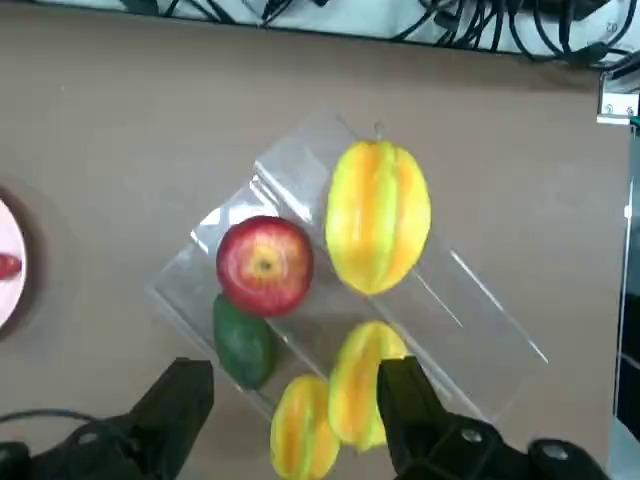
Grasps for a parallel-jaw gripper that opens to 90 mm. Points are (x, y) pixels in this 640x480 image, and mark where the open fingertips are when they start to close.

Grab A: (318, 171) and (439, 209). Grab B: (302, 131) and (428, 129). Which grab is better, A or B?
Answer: A

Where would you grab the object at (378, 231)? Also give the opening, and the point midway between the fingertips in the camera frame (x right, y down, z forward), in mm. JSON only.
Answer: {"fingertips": [[310, 207], [435, 231]], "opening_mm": 90, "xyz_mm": [36, -17, 268]}

